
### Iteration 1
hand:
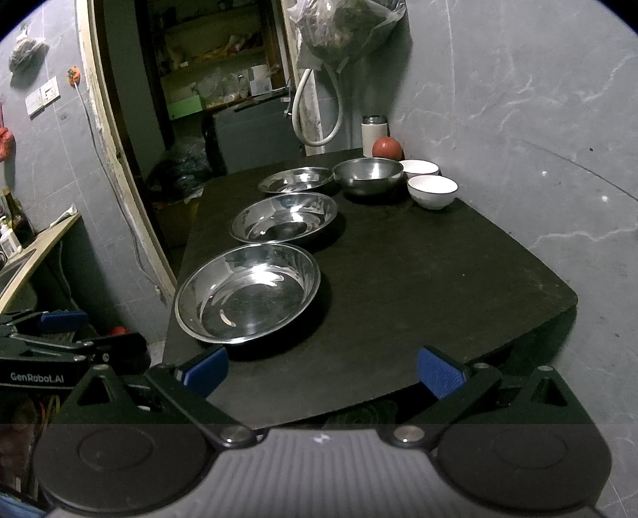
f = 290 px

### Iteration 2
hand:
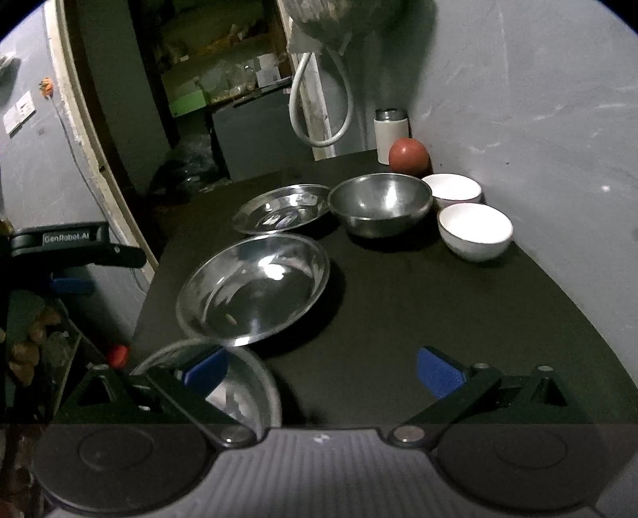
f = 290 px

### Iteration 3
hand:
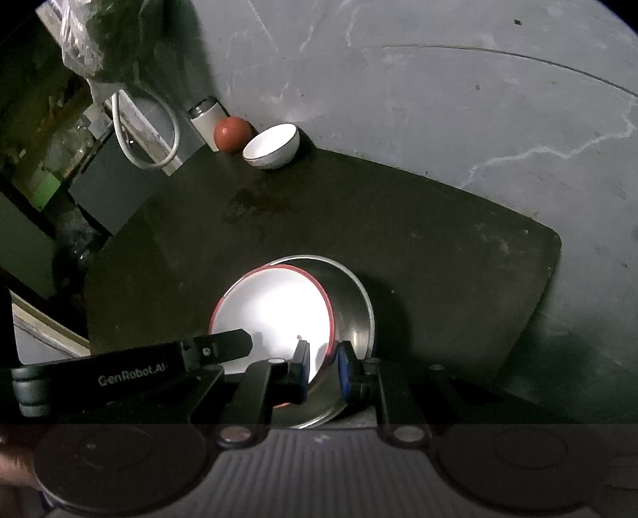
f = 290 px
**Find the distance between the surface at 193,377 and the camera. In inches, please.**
about 3 inches

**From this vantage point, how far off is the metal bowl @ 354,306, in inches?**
about 7 inches

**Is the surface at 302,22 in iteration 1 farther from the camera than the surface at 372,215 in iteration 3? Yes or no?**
yes

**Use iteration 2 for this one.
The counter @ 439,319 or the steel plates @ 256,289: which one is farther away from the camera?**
the steel plates

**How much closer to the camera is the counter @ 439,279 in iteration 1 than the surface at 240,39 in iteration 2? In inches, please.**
43 inches

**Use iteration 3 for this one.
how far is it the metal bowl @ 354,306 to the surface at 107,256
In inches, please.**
about 24 inches

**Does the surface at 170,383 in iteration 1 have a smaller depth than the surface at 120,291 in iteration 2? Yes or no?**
yes

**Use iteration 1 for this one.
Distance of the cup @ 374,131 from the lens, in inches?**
about 26 inches

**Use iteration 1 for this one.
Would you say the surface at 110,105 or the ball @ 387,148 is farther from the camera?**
the surface at 110,105

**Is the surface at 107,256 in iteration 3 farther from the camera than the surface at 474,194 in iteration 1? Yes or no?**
yes

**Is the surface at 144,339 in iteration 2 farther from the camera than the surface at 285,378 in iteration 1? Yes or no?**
yes

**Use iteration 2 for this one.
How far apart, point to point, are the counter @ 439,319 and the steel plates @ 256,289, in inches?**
about 8 inches

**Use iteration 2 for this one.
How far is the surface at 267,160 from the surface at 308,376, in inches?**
about 45 inches

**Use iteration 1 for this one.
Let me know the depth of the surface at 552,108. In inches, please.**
about 9 inches

